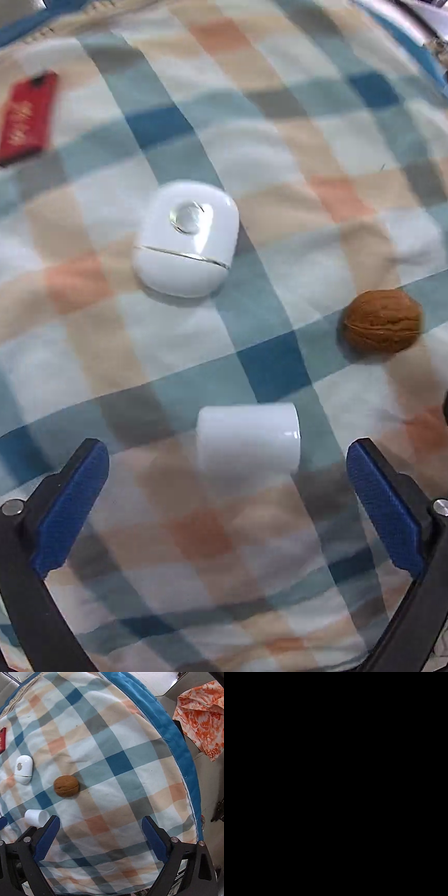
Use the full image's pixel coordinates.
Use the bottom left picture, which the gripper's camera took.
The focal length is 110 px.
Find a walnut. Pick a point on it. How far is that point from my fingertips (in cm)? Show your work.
Where the fingertips would meet: pixel (100, 816), depth ≈ 12.9 cm
Walnut: pixel (66, 785), depth ≈ 16.1 cm
Forward = object depth - fingertip depth = 16.1 - 12.9 = 3.2 cm
Right of the fingertips ≈ -5.2 cm
Down from the fingertips ≈ -3.8 cm
Total distance = √(forward² + right² + down²) = √(3.2² + (-5.2)² + (-3.8)²) = 7.2 cm
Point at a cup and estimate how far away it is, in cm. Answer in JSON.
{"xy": [34, 817], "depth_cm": 16.2}
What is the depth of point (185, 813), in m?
0.155
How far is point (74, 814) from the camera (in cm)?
18.2
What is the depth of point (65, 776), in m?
0.165
